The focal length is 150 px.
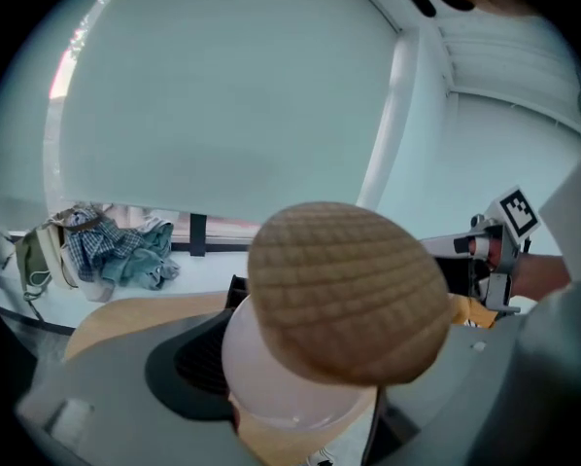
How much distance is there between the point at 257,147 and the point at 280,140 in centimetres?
10.9

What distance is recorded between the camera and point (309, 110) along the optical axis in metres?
0.590

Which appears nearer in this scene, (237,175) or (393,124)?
(237,175)

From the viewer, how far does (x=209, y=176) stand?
0.554 metres

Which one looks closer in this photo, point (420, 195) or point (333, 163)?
point (333, 163)

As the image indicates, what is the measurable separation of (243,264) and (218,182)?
0.429 metres

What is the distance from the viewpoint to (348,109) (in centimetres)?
65.3

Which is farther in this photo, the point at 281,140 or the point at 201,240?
the point at 201,240

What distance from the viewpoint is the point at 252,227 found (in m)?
1.062

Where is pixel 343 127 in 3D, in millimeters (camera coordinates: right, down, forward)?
(289, -587, 690)

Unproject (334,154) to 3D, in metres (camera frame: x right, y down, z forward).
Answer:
(0.242, -0.440, 0.741)

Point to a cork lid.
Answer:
[347,291]

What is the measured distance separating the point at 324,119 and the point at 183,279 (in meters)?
1.014

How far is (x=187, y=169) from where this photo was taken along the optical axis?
1.656ft

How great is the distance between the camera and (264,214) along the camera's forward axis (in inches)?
28.62

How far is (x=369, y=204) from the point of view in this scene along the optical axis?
0.932 m

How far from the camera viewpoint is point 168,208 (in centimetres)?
52.9

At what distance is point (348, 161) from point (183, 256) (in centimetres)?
105.4
